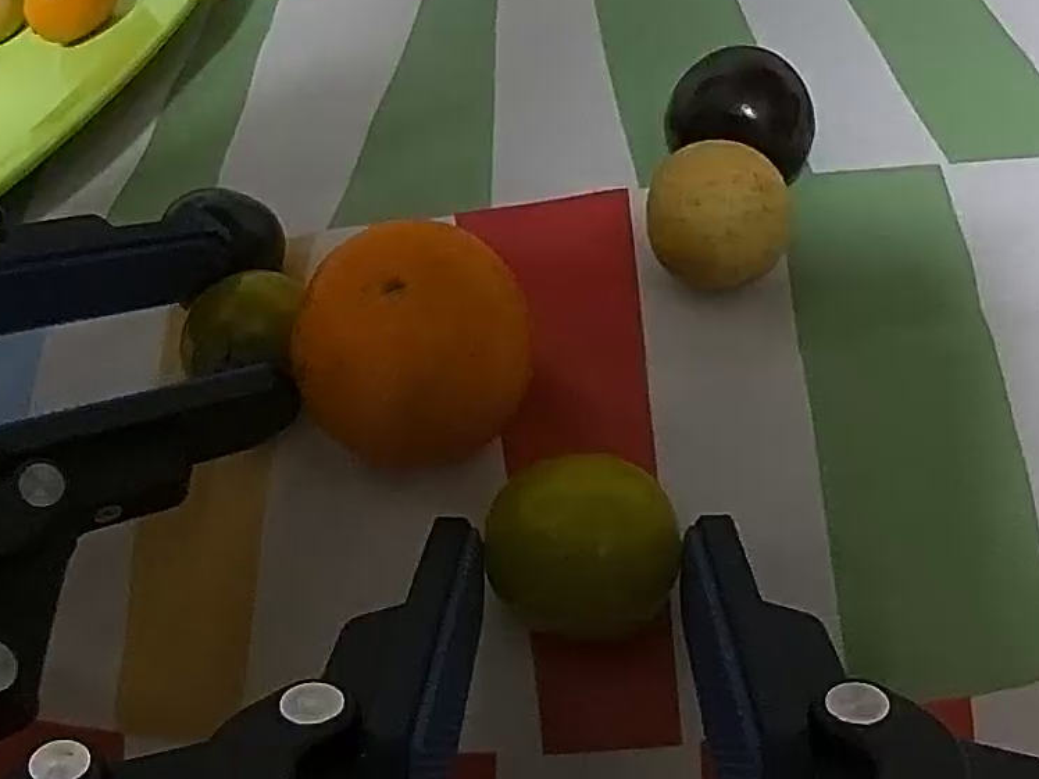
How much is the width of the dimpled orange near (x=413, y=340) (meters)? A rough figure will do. About 0.04 meters.
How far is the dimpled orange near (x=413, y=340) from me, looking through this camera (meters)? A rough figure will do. About 0.13 meters.
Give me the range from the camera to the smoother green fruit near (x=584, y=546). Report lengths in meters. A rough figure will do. About 0.11 meters.
